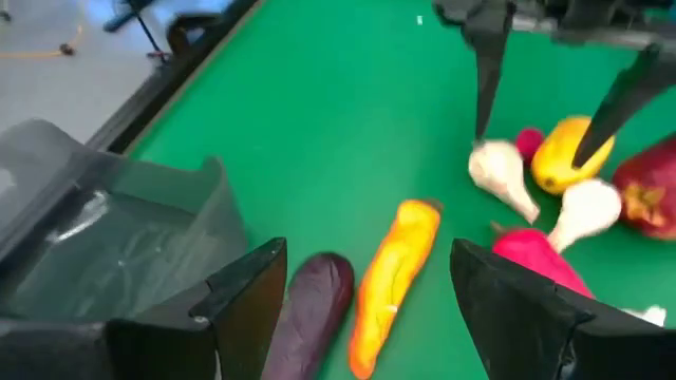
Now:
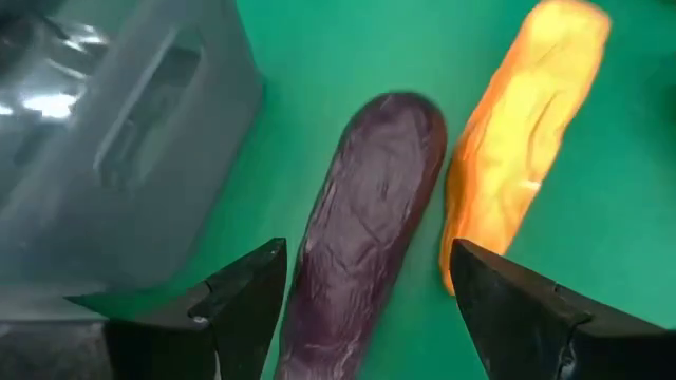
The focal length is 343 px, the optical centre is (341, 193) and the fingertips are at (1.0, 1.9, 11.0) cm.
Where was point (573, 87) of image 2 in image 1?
[416, 252]
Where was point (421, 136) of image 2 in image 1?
[333, 281]
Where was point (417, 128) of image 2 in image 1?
[331, 276]
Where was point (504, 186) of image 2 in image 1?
[377, 309]
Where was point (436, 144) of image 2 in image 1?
[344, 285]
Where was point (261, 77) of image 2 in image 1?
[247, 230]
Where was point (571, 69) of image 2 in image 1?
[417, 242]
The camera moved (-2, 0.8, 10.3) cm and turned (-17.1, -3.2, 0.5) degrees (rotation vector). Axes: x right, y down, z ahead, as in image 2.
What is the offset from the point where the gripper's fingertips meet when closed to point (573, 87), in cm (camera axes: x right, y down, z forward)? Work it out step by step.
In image 1: (416, 252)
Lens distortion: small
Without the rotation = (416, 252) rotated by (17.1, 3.2, -0.5) degrees = (436, 148)
Disparity in x = 436 - 573 = -137 px
Pixels from centre = 436 - 341 = 95 px
Depth = (focal length * move right - pixels from centre * move ahead) / disparity = (343 * (-2) - 95 * 10.3) / (-137) = (-686 - 978.5) / (-137) = -1664.5 / (-137) = 12.1 cm
Right of the camera = (x - centre x) * depth / focal length = (573 - 341) * 12.1 / 343 = 8.2 cm
Down from the camera = (y - centre y) * depth / focal length = (87 - 193) * 12.1 / 343 = -3.7 cm
Offset = (right, down, depth) - fingertips = (8.2, -3.7, 12.1) - (1.0, 1.9, 11.0) = (7.2, -5.6, 1.1) cm
Would the fingertips close on that exact spot? no
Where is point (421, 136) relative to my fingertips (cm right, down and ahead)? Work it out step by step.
In image 1: (333, 281)
Lens distortion: small
Without the rotation = (333, 281) rotated by (17.1, 3.2, -0.5) degrees = (353, 177)
Disparity in x = 353 - 421 = -68 px
Pixels from centre = 353 - 341 = 12 px
Depth = (focal length * move right - pixels from centre * move ahead) / disparity = (343 * (-2) - 12 * 10.3) / (-68) = (-686 - 123.6) / (-68) = -809.6 / (-68) = 11.9 cm
Right of the camera = (x - centre x) * depth / focal length = (421 - 341) * 11.9 / 343 = 2.8 cm
Down from the camera = (y - centre y) * depth / focal length = (136 - 193) * 11.9 / 343 = -2.0 cm
Offset = (right, down, depth) - fingertips = (2.8, -2.0, 11.9) - (1.0, 1.9, 11.0) = (1.8, -3.9, 0.9) cm
Would the fingertips close on that exact spot? no
